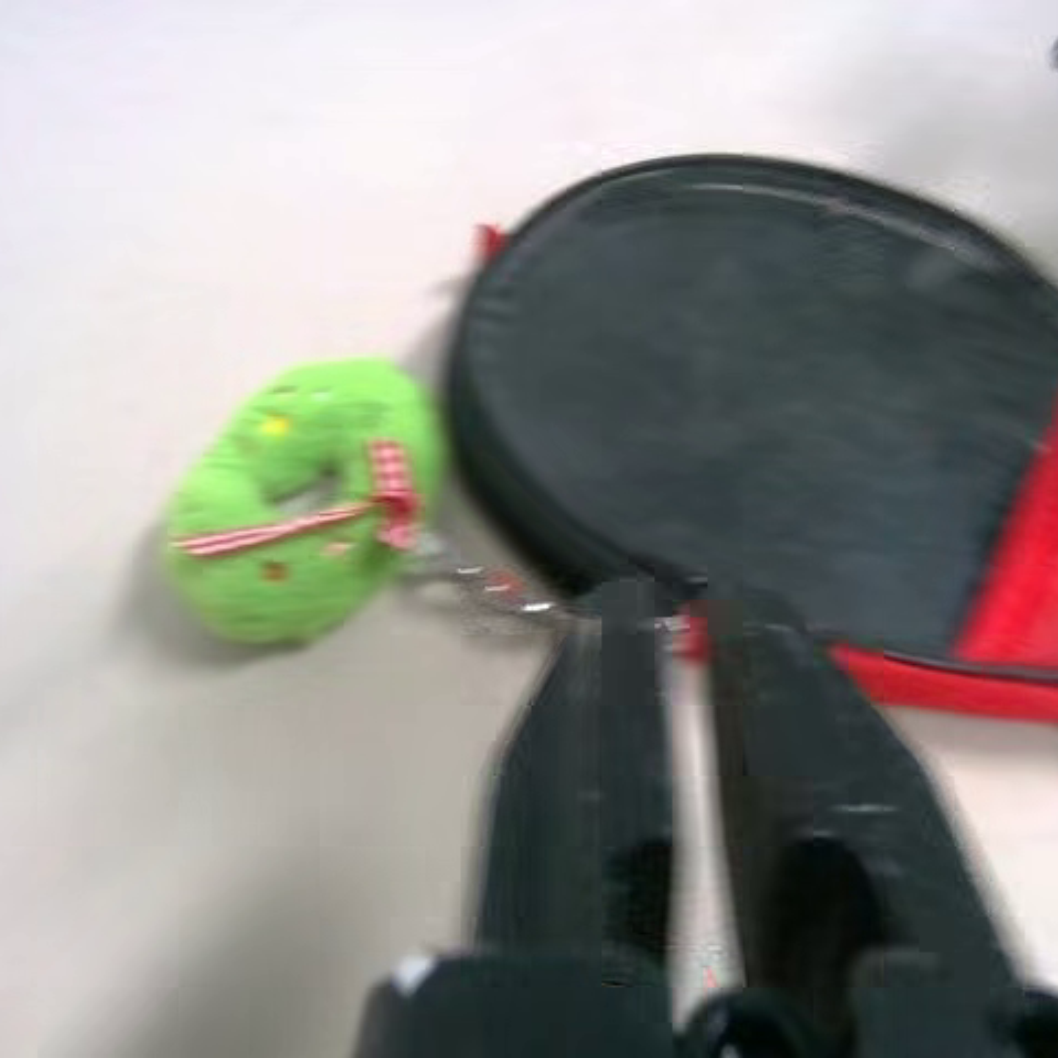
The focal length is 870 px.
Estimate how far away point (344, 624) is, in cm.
18.6
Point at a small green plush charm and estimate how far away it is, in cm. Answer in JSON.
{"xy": [265, 574], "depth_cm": 17.0}
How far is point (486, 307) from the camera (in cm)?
23.7
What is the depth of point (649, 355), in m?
0.234
